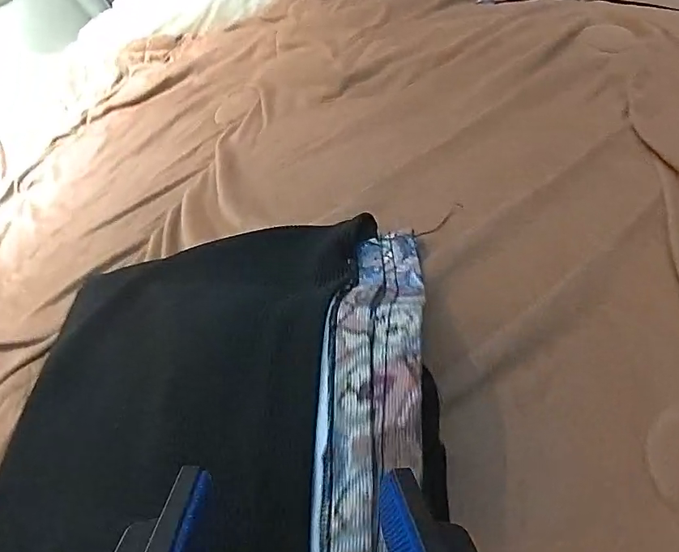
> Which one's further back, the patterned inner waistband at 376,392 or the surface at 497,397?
The surface at 497,397
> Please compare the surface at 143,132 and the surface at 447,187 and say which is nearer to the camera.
The surface at 447,187
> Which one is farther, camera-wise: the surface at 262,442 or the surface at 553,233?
The surface at 553,233
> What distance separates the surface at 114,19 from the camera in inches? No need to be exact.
44 inches
